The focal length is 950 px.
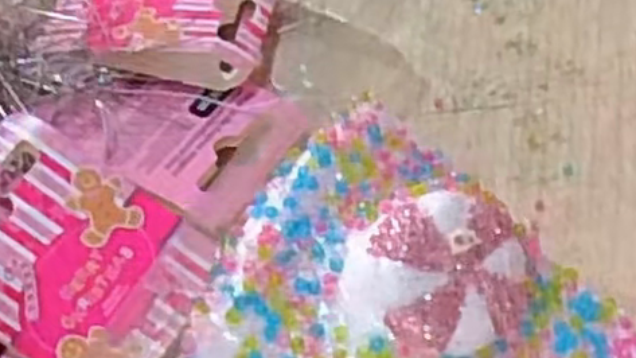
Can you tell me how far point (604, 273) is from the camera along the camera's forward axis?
222 millimetres

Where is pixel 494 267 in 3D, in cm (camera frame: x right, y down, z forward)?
(2.8, 1.4, 15.0)

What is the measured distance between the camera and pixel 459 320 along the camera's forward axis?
148 mm

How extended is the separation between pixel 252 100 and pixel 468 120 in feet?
0.184

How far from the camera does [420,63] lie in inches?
10.21

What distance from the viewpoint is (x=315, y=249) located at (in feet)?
0.535

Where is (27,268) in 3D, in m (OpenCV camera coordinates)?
(-0.061, 0.019, 0.199)

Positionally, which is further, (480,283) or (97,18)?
(97,18)

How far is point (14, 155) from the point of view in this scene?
8.16 inches

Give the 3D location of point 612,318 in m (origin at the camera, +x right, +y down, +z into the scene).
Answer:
(0.049, 0.023, 0.159)

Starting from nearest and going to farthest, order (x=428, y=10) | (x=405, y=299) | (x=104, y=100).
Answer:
(x=405, y=299) → (x=104, y=100) → (x=428, y=10)

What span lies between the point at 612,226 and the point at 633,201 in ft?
0.035

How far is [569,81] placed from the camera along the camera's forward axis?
0.257m

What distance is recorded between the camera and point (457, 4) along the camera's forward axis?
0.895 feet

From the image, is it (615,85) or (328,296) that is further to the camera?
(615,85)

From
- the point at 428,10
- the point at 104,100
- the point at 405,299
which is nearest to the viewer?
the point at 405,299

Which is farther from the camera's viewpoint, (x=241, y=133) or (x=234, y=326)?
(x=241, y=133)

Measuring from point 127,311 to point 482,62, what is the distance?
119 mm

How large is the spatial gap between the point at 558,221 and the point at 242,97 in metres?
0.084

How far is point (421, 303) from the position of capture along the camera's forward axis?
0.148 metres

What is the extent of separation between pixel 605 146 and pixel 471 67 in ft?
0.135

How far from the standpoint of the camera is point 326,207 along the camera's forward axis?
0.168 m
